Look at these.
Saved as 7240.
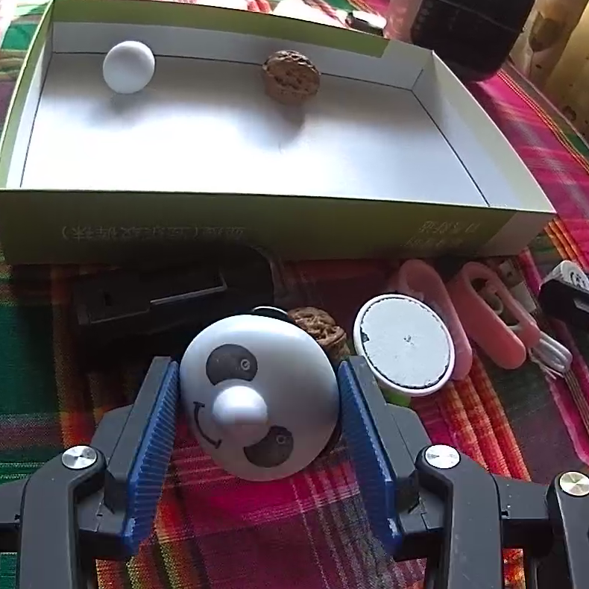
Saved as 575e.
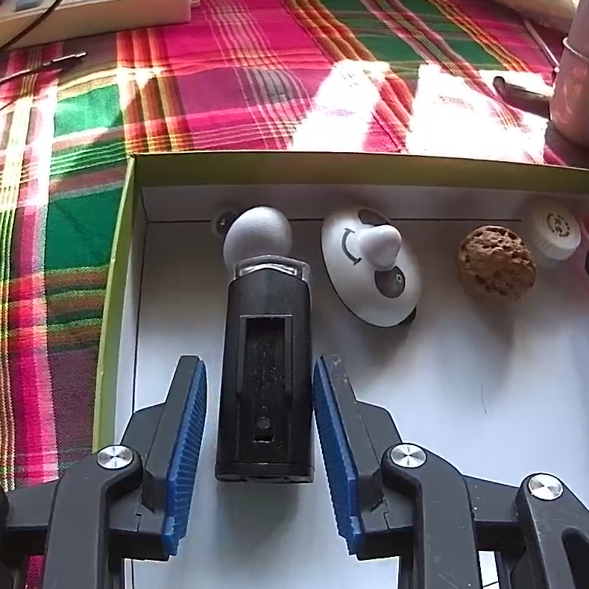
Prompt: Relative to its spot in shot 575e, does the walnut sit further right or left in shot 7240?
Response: Left.

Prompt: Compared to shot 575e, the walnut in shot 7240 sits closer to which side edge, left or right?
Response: Left.

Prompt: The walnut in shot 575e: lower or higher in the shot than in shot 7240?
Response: Lower.

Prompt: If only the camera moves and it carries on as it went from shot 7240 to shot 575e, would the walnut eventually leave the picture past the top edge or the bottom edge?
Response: The bottom edge.

